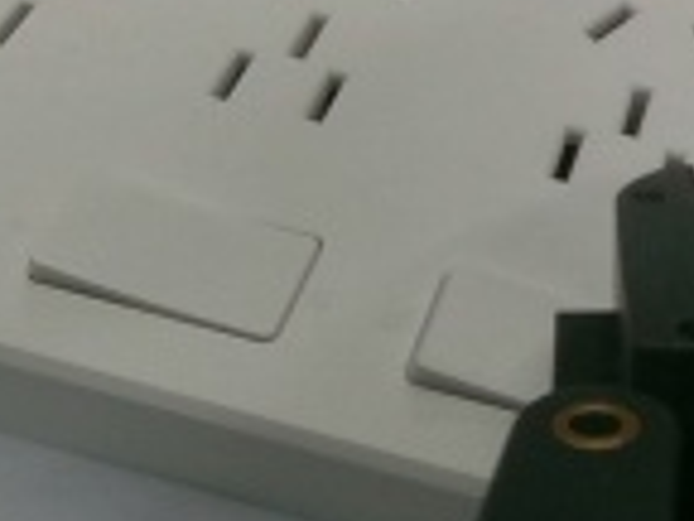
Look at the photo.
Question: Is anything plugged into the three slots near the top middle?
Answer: No, they're empty.

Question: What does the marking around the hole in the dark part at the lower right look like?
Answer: A brass-coloured ring

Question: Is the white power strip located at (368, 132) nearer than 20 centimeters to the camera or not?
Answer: Yes.

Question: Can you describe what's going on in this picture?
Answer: This is a slightly blurry close-up of a pale electrical unit with slotted sockets and two wide rocker switches. A dark mechanical part, probably the gripper, comes in from the right and hides part of one switch.

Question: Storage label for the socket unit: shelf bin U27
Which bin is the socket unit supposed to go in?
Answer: It should go in shelf bin U27.

